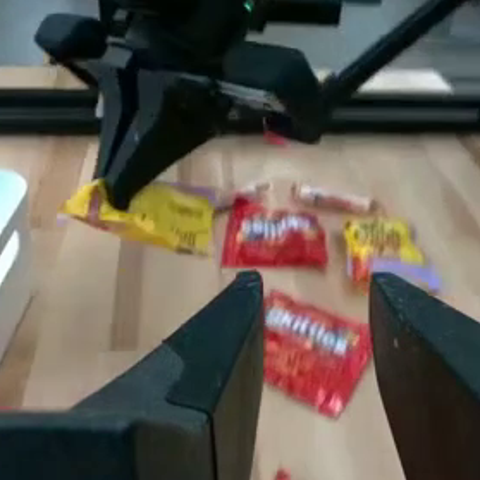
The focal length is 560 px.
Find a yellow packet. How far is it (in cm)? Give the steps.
Location: (166, 221)
Edge pixels: (74, 193), (211, 227)
Size in pixels = √((211 - 74)² + (227 - 193)²) = 141 px
Physical size ≈ 7.6 cm
Distance = focal length · physical size / size in pixels = 560 · 7.6 / 141 = 30.2 cm
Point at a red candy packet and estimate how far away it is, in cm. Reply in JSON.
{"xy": [319, 344], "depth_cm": 36.3}
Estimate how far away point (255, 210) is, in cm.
46.4
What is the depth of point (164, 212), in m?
0.305
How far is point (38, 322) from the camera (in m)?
0.369
